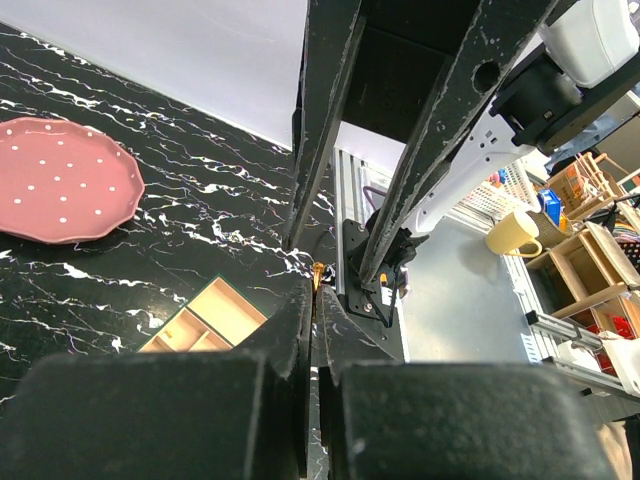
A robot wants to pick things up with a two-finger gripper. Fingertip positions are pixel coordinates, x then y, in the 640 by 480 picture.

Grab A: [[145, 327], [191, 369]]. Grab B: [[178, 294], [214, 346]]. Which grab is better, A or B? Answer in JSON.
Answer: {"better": "B", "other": "off_balance"}

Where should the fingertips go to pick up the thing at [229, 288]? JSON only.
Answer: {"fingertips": [[179, 297], [215, 342]]}

